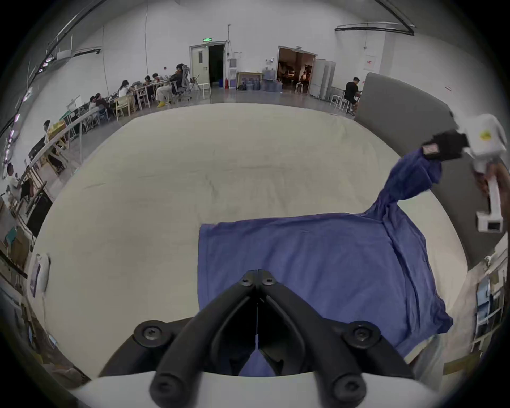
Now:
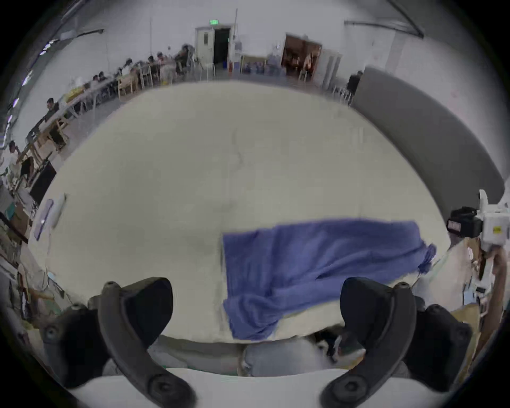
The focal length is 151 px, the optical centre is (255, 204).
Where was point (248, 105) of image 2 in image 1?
[236, 135]
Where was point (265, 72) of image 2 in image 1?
[261, 88]
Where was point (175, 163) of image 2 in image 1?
[138, 245]
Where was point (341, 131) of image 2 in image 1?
[351, 158]
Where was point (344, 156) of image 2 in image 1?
[361, 201]
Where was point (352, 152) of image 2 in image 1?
[369, 190]
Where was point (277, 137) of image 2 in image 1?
[272, 188]
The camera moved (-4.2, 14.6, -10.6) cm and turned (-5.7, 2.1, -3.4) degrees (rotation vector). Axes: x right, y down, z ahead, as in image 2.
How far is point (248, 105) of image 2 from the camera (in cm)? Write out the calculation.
Match in image 1: (236, 135)
Lens distortion: too large to triangulate
Estimated depth ~ 62.2 cm
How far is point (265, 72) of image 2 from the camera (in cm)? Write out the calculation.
Match in image 1: (261, 88)
Lens distortion: too large to triangulate
Estimated depth ~ 430.7 cm
